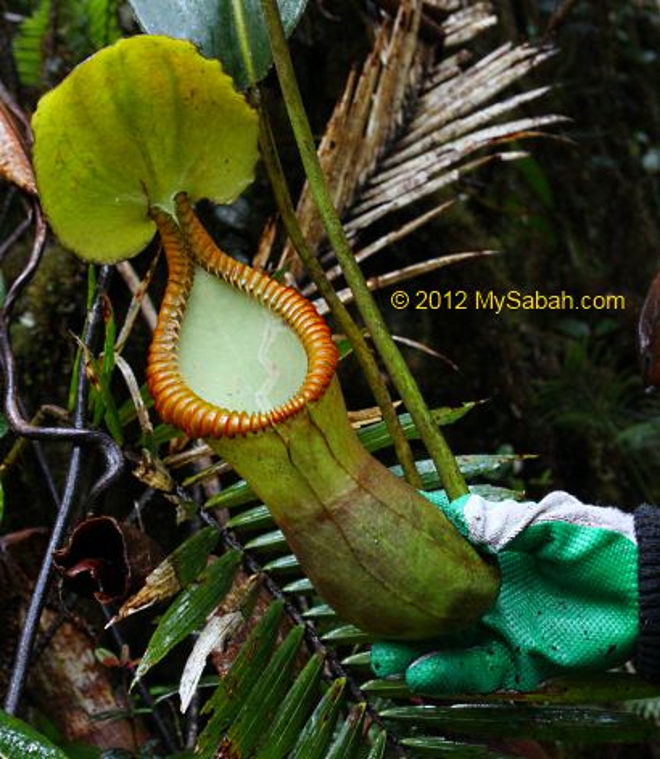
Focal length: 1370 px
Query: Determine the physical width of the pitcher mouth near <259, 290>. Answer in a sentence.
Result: I'd estimate 89 mm.
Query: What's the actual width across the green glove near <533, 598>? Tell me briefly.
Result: About 118 mm across.
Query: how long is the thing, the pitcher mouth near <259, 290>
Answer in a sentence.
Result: I'd guess 126 mm.
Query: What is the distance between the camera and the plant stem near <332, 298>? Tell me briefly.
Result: Estimated at 750 mm.
